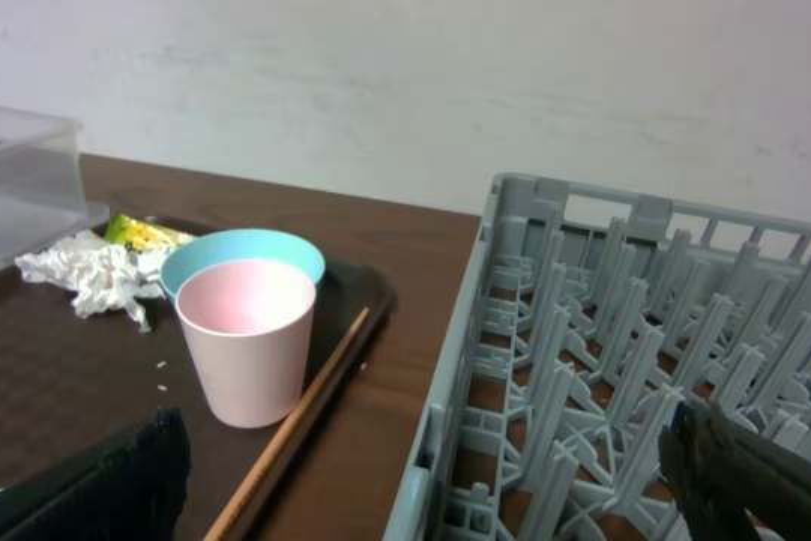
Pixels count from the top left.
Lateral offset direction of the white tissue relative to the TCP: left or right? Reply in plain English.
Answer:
Left, as far as I can tell.
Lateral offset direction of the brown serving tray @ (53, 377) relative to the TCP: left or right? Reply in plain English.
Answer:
Left, as far as I can tell.
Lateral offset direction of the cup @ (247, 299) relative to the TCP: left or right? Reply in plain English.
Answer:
Left, as far as I can tell.
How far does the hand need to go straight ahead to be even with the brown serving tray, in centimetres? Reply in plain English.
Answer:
Roughly 18.2 centimetres.
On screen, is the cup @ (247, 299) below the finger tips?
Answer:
Nope.
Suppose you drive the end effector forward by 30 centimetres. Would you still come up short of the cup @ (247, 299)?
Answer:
nope
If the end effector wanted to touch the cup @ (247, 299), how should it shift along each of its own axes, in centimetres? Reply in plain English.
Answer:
It's 10.8 centimetres to the left, 7.3 centimetres down and 19.6 centimetres forward in the gripper's frame.
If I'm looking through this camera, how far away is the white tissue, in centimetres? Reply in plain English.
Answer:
Close to 37.1 centimetres.
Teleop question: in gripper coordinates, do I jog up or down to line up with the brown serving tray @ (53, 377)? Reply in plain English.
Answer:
Move down.
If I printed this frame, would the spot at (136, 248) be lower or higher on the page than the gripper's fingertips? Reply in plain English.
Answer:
In the frame, the spot at (136, 248) appears higher than the gripper's fingertips.
